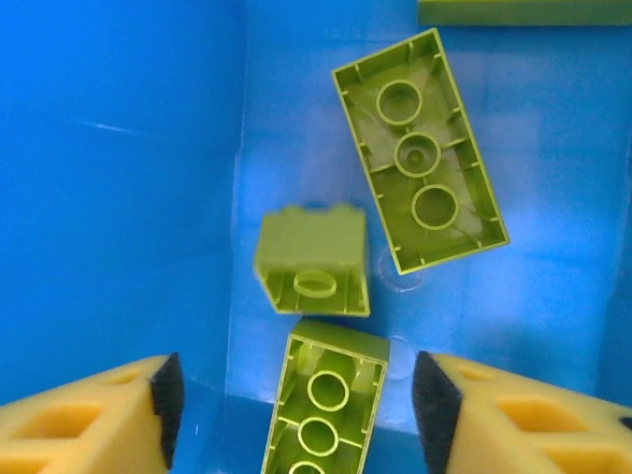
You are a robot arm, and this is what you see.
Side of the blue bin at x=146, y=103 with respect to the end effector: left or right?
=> Left.
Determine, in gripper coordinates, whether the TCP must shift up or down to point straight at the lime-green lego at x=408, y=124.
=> Up.
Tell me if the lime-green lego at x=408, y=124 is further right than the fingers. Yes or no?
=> Yes.
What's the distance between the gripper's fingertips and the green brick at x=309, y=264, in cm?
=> Approx. 3.4 centimetres.
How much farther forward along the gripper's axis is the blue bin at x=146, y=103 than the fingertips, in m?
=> Approx. 0.040 metres.
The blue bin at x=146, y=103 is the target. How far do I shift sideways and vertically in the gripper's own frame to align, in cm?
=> Left by 3.8 centimetres and up by 5.1 centimetres.
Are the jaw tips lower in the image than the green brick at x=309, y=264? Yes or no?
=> Yes.
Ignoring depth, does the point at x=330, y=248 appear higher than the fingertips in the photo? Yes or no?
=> Yes.
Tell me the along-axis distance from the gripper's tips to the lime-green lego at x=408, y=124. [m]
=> Approx. 0.055 metres.
